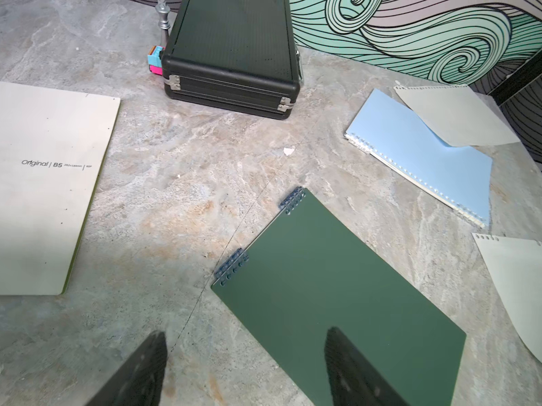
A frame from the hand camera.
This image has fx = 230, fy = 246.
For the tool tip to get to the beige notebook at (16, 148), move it 278 millimetres left, 23 millimetres up and 214 millimetres forward.
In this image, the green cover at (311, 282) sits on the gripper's right.
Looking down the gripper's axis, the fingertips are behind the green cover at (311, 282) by 144 millimetres.
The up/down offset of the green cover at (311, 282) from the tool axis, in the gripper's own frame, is 112 millimetres down.
